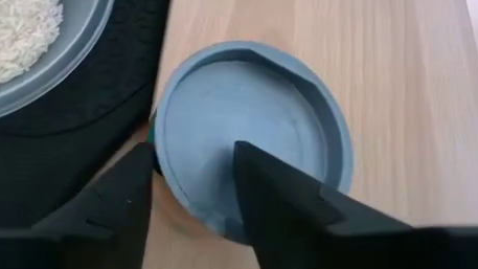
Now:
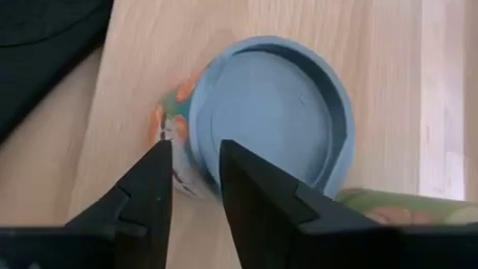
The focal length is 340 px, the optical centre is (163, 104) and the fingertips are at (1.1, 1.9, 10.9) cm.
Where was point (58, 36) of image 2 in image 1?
[98, 121]
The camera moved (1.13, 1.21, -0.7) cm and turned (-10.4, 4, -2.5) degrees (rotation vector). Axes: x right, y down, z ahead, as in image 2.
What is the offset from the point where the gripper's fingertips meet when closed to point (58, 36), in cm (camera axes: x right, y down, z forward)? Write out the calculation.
Match in image 1: (98, 121)
Lens distortion: small
Corrected for the turn = (98, 121) rotated by (10.4, -4, 2.5) degrees = (73, 55)
Parallax in y = 55 - 36 = 19 px
Pixels from centre = 55 - 104 = -49 px
Depth = (focal length * move down - pixels from centre * move ahead) / parallax = (340 * 1.21 - (-49) * (-0.7)) / 19 = (411.4 - 34.3) / 19 = 377.1 / 19 = 19.8 cm
Right of the camera = (x - centre x) * depth / focal length = (58 - 163) * 19.8 / 340 = -6.1 cm
Down from the camera = (y - centre y) * depth / focal length = (36 - 104) * 19.8 / 340 = -4.0 cm
From the fingertips = (right, down, depth) - fingertips = (-6.1, -4.0, 19.8) - (1.1, 1.9, 10.9) = (-7.2, -5.9, 8.9) cm
Between the fingers? no
